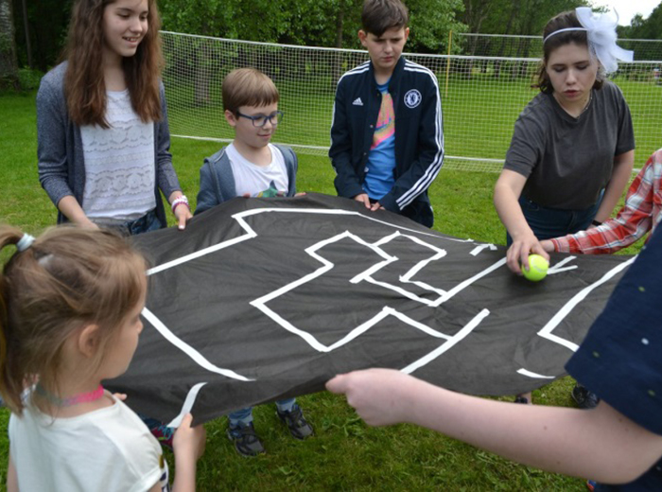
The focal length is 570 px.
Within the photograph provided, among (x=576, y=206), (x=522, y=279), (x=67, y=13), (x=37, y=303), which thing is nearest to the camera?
(x=37, y=303)

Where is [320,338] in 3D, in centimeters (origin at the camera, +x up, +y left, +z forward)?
(-31, 4, 194)

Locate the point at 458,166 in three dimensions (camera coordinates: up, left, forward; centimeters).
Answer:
(126, -200, 898)

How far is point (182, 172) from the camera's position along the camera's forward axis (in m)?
7.86

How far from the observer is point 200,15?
1299cm

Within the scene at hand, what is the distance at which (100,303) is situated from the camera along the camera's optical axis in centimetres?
127

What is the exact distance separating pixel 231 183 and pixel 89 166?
2.23 ft

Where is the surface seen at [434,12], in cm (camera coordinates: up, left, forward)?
(895, -398, 2194)

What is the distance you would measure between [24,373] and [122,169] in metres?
1.53

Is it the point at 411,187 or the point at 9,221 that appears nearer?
the point at 411,187

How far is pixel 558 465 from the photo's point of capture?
847 millimetres

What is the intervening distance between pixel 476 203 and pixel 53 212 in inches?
189

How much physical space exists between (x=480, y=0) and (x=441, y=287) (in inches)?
1758

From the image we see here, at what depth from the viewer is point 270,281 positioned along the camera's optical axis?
2.27 meters

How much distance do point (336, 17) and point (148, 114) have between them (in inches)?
675

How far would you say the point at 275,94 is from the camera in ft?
9.91

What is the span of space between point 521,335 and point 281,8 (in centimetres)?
1451

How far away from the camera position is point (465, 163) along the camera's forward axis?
914 cm

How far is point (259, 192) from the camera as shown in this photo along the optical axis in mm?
3020

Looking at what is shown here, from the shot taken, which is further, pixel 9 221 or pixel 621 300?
pixel 9 221

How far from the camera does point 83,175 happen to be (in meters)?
2.54

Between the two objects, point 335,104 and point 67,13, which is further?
point 67,13

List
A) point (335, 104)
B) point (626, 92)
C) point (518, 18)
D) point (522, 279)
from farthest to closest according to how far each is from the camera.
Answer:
point (518, 18) > point (626, 92) > point (335, 104) > point (522, 279)
